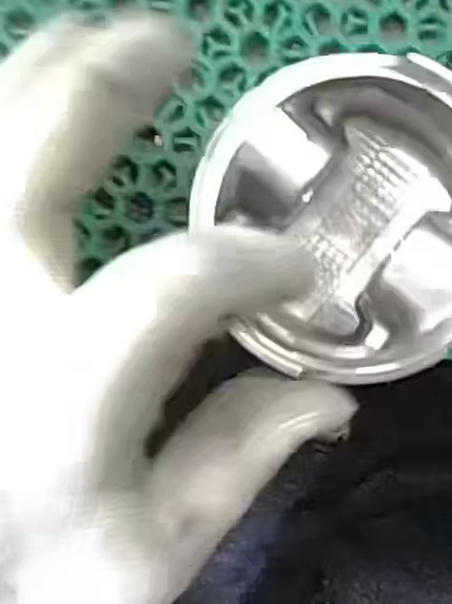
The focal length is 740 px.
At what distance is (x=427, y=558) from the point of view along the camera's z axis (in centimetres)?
33.6

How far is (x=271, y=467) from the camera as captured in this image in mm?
178

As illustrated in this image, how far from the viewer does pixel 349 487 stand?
38.6cm

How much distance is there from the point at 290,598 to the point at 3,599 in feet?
0.664

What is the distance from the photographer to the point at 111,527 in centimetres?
16.1

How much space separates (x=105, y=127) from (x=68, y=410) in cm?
5.6

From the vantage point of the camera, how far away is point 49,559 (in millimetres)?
156

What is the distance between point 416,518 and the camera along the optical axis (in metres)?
0.362

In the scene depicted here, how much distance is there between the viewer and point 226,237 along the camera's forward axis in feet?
0.497

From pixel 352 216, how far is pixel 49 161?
96mm

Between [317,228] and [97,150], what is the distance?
0.079 metres

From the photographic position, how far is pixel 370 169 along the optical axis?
0.688ft

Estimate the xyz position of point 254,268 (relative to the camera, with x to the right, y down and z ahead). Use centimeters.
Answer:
(0.7, -0.7, 15.3)

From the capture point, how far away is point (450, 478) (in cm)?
38.4

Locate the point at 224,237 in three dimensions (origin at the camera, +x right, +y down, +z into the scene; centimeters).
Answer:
(0.0, -1.3, 15.1)

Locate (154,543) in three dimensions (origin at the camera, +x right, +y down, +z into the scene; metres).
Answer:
(-0.014, 0.051, 0.168)

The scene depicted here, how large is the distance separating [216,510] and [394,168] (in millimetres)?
105

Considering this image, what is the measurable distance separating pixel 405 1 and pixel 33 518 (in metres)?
0.172
